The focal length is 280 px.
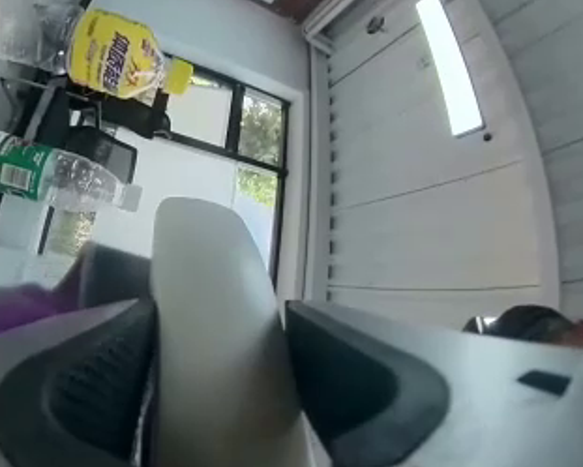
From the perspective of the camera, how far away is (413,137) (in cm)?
234.1

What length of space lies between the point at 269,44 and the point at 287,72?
1.429 ft

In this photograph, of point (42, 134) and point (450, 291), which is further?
point (450, 291)

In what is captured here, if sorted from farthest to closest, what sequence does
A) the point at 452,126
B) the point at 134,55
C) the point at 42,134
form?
the point at 452,126, the point at 42,134, the point at 134,55

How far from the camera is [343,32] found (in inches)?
122.84

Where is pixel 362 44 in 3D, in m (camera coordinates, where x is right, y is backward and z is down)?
(0.950, -2.863, -2.139)

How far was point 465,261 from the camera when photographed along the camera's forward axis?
1937 millimetres

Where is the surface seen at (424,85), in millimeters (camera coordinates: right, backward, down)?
(1237, -2240, -1219)

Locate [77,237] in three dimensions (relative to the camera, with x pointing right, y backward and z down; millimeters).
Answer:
(-1754, -1952, 122)

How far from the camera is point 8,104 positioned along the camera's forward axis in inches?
43.72

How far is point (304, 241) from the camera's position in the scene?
2.96 metres

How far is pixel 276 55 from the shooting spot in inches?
118.12

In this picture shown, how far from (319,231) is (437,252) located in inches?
46.33

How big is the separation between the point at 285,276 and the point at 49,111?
2.53 metres

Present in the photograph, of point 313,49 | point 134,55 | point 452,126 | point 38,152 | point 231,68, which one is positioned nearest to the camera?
point 134,55

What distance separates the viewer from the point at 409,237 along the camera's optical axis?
231.9cm

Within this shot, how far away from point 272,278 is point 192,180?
4.408 feet

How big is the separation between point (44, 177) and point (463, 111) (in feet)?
6.79

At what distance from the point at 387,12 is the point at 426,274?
107.02 inches

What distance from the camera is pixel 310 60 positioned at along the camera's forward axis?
3.32m

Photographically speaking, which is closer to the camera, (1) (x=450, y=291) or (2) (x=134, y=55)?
(2) (x=134, y=55)

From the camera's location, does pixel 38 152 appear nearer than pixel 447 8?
Yes

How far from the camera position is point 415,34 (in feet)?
7.50
